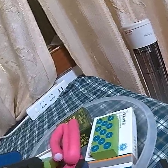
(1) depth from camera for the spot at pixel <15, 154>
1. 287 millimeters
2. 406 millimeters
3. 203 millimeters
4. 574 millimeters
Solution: 3.
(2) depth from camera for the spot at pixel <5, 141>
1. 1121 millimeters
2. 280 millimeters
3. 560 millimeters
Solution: 3.
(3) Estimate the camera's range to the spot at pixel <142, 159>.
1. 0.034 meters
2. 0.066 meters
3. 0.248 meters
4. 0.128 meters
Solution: 4.
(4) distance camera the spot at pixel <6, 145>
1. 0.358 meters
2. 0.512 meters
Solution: 2.
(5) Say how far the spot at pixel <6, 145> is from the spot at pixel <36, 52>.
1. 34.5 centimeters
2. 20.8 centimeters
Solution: 1.
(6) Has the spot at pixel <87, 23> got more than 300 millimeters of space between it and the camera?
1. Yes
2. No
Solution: 1.
